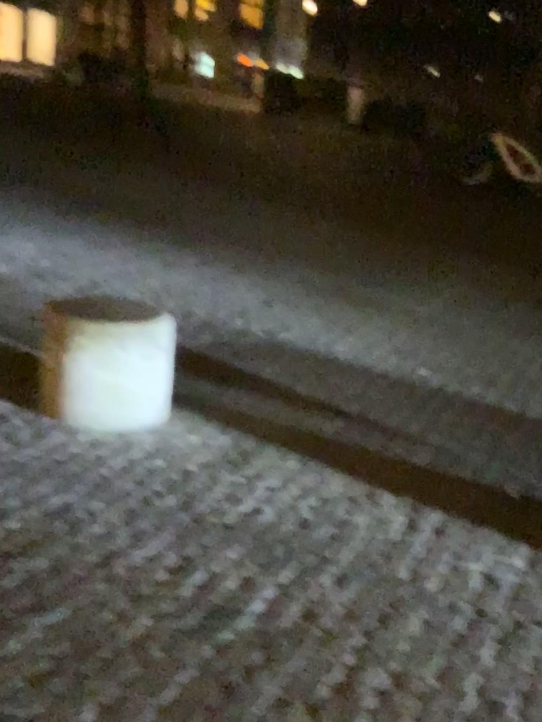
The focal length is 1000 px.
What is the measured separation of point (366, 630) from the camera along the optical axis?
2648 mm

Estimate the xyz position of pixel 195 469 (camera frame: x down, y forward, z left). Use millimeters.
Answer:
(393, 3612, 271)

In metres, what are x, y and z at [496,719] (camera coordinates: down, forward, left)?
(0.85, 2.30, -0.54)

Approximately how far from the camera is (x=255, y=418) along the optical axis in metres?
4.20

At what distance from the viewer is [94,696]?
87.2 inches

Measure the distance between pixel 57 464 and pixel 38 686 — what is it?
4.44ft

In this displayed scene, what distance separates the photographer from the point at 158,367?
13.0 ft

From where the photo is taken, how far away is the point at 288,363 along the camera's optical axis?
5000mm

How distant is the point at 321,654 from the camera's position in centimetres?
250

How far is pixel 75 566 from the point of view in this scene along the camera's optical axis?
2.80m

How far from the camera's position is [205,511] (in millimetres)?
3275

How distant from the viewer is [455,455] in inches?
159

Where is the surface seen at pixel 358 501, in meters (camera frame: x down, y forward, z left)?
(0.50, 3.51, -0.31)
